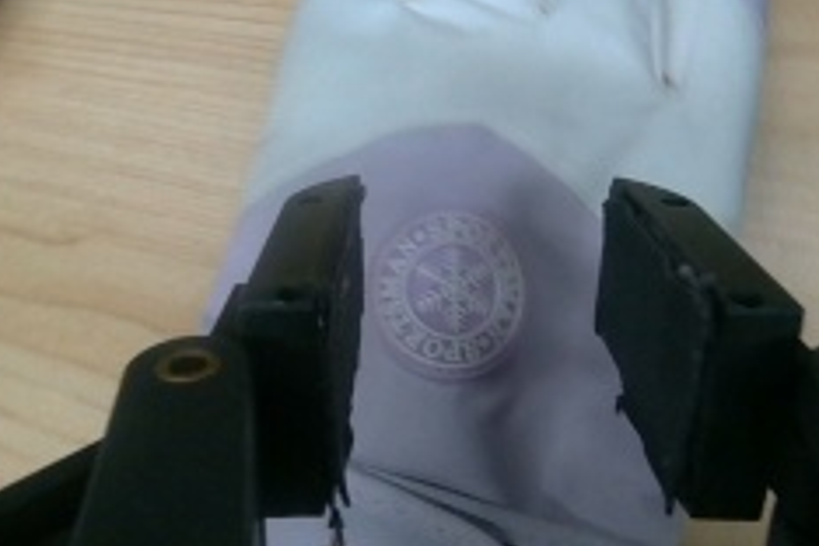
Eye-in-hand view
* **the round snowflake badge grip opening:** 2.5 centimetres
